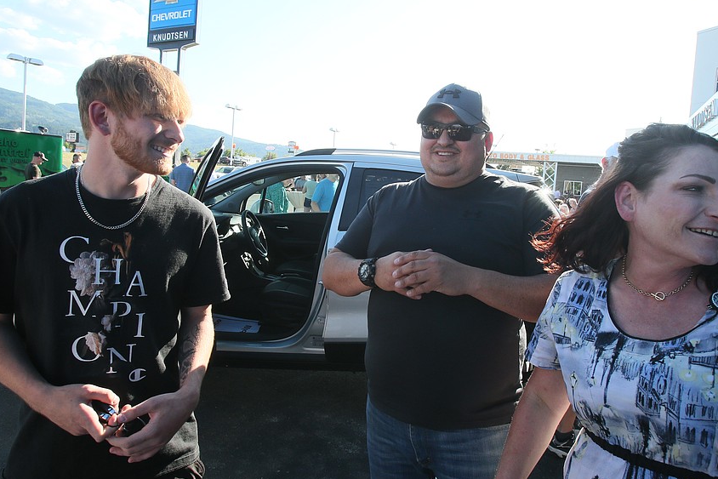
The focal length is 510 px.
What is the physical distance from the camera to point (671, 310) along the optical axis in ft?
4.23

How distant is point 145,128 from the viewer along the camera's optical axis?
57.6 inches

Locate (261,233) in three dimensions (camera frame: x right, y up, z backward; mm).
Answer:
(-928, 65, -4915)

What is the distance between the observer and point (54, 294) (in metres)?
1.44

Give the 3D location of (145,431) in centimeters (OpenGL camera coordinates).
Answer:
(-57, -51, -142)

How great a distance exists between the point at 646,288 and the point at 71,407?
1.53m

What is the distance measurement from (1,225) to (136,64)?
583mm

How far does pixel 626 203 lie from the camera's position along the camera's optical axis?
142 centimetres

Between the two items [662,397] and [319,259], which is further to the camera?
[319,259]

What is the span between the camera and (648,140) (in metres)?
1.38

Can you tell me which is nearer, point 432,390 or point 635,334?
point 635,334

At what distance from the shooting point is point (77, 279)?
57.7 inches

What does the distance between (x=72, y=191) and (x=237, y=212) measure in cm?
362

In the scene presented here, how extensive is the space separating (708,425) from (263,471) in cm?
249

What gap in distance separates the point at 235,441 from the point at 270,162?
1.89 m

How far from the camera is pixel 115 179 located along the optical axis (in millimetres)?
1526

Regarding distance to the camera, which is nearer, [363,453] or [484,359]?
[484,359]

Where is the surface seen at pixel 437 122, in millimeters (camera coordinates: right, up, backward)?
(293, 434, -1859)

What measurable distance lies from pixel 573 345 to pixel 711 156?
61cm

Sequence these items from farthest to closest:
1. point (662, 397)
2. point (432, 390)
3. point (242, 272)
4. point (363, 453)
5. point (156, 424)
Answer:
1. point (242, 272)
2. point (363, 453)
3. point (432, 390)
4. point (156, 424)
5. point (662, 397)

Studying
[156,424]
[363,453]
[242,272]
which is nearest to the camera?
[156,424]

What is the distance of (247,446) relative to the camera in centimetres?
331

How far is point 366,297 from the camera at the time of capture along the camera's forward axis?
3.30 meters
